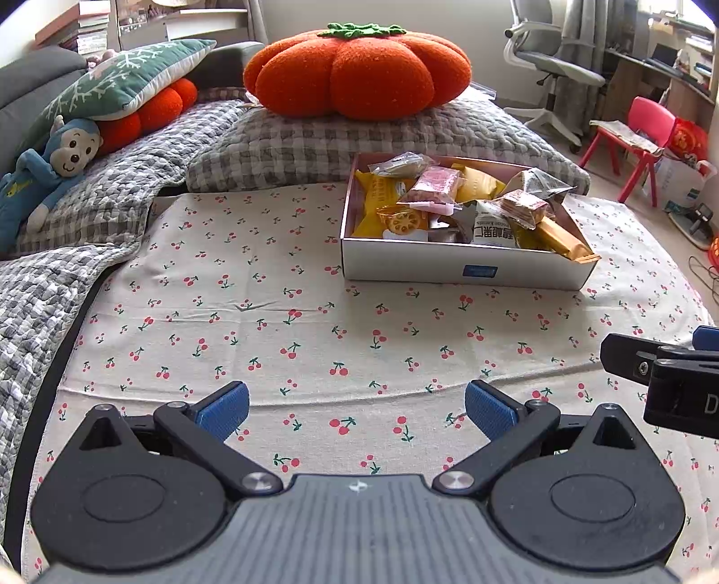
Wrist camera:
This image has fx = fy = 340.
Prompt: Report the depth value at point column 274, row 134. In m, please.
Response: 0.418 m

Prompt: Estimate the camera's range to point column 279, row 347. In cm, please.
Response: 26.7 cm

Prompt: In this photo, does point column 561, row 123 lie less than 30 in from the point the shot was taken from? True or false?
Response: false

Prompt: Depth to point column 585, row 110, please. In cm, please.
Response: 151.6 cm

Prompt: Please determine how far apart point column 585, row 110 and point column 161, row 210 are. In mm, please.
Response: 2379 mm

